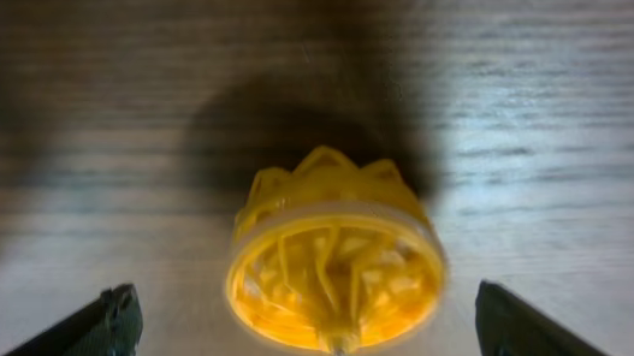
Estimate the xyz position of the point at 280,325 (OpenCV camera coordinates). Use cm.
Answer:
(-0.9, 3.6, 9.5)

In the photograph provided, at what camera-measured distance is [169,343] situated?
0.151m

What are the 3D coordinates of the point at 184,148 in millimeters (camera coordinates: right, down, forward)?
(-32, -7, 94)

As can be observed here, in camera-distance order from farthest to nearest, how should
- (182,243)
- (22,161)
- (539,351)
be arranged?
(182,243) > (22,161) > (539,351)

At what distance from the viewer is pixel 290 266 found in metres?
0.083

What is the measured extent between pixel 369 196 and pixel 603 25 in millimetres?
58

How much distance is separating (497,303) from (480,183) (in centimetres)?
3.1

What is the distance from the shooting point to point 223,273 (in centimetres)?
12.5

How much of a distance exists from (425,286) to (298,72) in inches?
2.16

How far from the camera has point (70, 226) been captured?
0.110 meters

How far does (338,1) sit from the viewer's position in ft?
0.242

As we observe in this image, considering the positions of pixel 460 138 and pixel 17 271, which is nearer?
pixel 460 138

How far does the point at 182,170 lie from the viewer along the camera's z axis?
0.098 m

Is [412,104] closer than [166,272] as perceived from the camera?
Yes

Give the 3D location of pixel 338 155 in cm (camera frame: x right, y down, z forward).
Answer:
(0.5, -0.5, 9.2)

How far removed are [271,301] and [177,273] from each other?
1.94 inches

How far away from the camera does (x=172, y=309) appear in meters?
0.137

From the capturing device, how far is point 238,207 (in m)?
0.107

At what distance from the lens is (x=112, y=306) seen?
0.081 meters

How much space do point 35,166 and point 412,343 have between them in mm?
140

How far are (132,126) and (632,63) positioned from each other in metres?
0.111

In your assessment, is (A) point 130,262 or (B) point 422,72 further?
(A) point 130,262

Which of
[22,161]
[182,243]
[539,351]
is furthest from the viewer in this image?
[182,243]
